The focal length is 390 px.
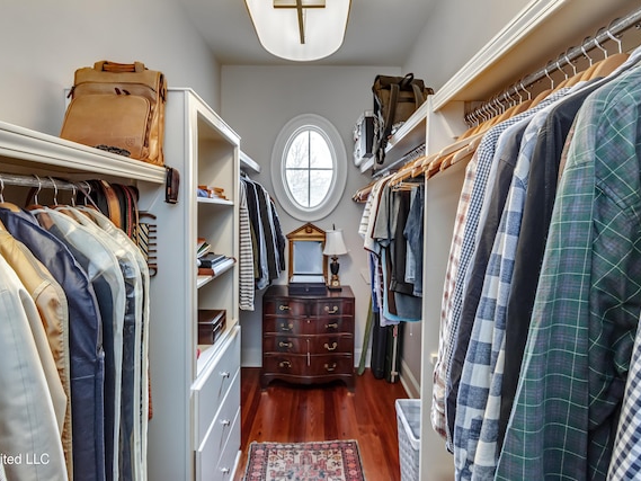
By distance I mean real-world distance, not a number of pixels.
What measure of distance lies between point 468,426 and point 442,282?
801mm

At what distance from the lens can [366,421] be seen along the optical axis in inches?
98.7

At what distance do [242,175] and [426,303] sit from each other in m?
1.64

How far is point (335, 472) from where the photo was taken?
2.01 meters

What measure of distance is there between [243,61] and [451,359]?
10.4ft

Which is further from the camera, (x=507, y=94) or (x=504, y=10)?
(x=504, y=10)

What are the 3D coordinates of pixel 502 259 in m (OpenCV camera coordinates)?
(0.26, 0.03, 0.56)

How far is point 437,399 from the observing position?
827 mm

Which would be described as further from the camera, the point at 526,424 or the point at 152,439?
the point at 152,439

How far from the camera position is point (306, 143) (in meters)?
3.40

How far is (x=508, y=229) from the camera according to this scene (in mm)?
555

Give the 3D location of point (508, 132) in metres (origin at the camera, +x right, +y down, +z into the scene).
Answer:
(0.30, -0.17, 0.62)

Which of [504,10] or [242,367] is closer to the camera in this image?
[504,10]

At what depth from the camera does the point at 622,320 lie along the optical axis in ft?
1.50

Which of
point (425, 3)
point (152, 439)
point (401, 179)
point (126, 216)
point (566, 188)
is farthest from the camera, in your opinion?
point (425, 3)

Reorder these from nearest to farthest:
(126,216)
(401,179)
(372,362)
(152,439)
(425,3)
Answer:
(126,216)
(152,439)
(401,179)
(425,3)
(372,362)

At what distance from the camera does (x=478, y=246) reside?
622 mm

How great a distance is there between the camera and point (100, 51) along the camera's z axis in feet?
5.01

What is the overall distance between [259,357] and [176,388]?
84.8 inches

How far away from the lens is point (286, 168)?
339cm

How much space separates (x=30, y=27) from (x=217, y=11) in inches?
59.5

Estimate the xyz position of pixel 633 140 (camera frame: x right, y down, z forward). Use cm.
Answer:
(36, -11, 45)

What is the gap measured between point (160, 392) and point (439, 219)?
1.13 m
